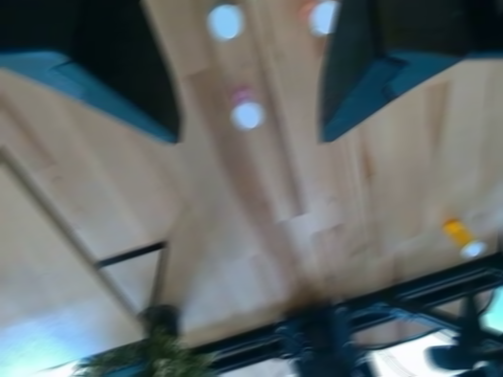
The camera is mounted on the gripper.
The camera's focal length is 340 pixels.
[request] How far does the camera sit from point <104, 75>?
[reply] 6.8 cm
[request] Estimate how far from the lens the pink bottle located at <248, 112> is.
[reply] 33.4 cm
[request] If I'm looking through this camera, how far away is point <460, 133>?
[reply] 43.7 cm
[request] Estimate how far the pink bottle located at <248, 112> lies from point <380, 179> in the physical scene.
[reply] 23.5 cm
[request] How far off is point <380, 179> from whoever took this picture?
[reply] 46.5 cm
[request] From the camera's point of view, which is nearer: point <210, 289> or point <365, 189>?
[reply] Point <365, 189>
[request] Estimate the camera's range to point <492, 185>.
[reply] 49.1 cm
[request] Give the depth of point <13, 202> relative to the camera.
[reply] 26.3 cm
